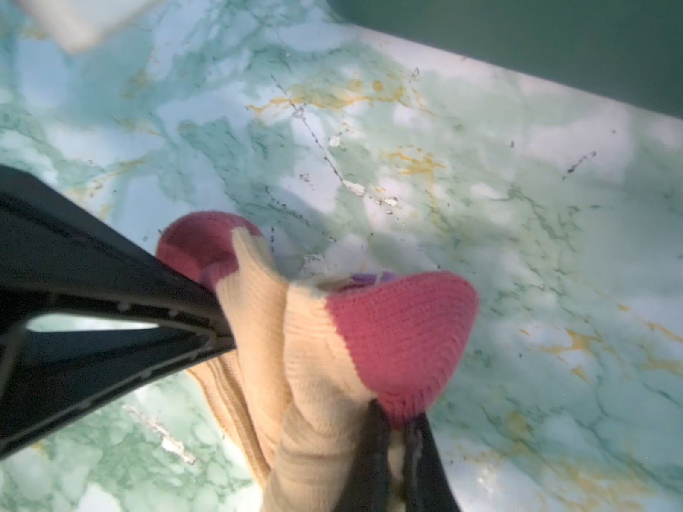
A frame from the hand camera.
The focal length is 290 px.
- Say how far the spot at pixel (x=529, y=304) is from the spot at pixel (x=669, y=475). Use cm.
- About 7.0 cm, straight-line.
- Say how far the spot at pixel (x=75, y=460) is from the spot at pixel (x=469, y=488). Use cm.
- About 18.7 cm, straight-line.
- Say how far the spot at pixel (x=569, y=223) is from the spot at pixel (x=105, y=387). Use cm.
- About 16.5 cm, straight-line.
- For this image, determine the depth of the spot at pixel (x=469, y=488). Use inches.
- Estimated at 4.1 in.
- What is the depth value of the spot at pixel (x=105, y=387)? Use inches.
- Somewhere near 4.1 in.
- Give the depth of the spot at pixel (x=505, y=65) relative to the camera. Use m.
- Approximately 0.102 m.
